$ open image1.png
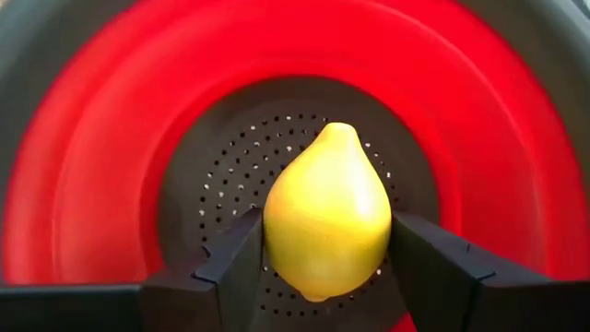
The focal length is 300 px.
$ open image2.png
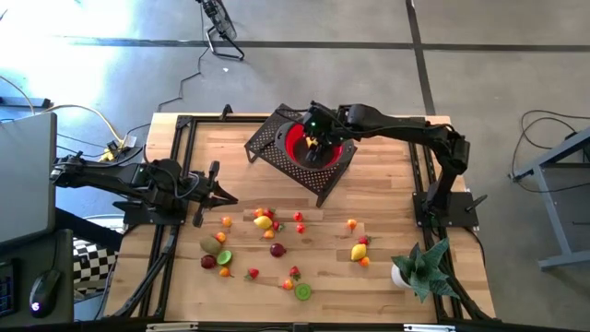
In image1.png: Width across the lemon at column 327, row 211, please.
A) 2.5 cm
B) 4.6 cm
B)
